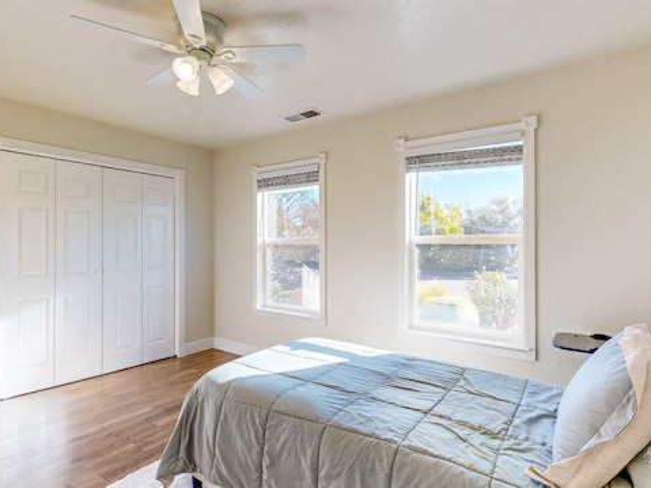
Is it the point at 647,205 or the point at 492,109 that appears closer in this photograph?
the point at 647,205

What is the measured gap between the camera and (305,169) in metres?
3.88

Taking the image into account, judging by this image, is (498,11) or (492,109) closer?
(498,11)

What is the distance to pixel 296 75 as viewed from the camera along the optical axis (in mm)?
2665

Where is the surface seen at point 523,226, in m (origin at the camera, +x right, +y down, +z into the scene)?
(1.40, -0.12, 2.66)

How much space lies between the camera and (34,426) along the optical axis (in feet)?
8.92

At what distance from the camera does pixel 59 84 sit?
2.85 m

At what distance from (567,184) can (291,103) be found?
7.07ft

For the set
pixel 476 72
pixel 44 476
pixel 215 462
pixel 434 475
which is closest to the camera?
pixel 434 475

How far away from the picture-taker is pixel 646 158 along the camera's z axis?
2.25 m

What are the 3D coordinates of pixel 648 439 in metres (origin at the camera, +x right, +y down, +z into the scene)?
(0.88, 0.53, 1.02)

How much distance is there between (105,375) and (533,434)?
3.80 m

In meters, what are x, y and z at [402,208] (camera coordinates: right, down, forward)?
(0.65, -0.30, 3.20)

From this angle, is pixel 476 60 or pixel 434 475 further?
pixel 476 60

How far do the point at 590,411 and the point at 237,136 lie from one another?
12.7 feet

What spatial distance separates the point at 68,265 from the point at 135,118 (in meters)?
1.49

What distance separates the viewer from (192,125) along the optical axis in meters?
3.81

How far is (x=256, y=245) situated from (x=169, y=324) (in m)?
1.32

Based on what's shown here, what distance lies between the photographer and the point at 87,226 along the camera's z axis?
3670 millimetres

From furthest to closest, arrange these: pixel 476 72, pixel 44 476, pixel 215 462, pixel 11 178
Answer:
pixel 11 178 → pixel 476 72 → pixel 44 476 → pixel 215 462

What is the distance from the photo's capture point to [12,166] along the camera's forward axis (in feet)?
10.6

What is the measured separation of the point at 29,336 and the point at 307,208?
2711 mm

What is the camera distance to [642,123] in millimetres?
2254
